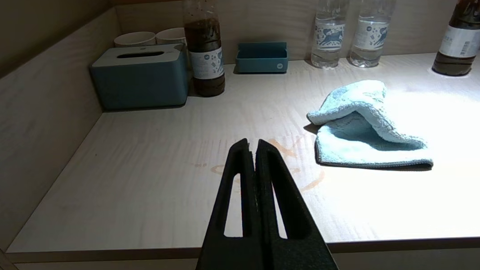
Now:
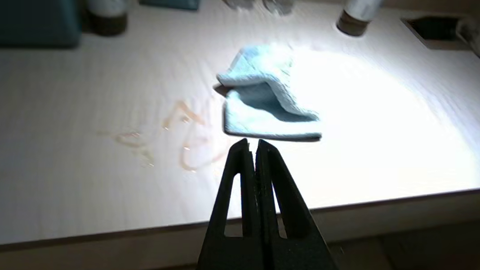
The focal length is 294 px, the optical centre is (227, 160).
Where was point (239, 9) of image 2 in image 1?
[324, 68]
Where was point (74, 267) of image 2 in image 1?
out of view
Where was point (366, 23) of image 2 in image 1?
[468, 60]
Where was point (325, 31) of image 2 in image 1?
[420, 75]
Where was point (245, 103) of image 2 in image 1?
[337, 136]
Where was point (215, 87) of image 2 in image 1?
[306, 127]
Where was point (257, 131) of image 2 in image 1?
[353, 160]
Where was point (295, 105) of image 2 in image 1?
[395, 131]
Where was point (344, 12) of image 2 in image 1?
[439, 54]
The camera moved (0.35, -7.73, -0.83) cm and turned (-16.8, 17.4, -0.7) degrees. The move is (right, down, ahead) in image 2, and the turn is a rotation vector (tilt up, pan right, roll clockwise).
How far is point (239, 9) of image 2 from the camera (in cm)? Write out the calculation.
In image 1: (324, 68)
Lens distortion: small
With the camera's turn undone = (324, 68) rotated by (16.8, -17.4, 0.7) degrees = (240, -30)
Shift in y = -30 - 9 = -39 px
Pixels from centre = -30 - 160 = -190 px
Depth = (focal length * move down - pixels from centre * move ahead) / shift = (294 * (-7.73) - (-190) * (-0.83)) / (-39) = (-2272.62 - 157.7) / (-39) = -2430.32 / (-39) = 62.3 cm
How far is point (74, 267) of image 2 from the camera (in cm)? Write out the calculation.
In image 1: out of view, so can't triangulate
Depth ≈ 37.2 cm
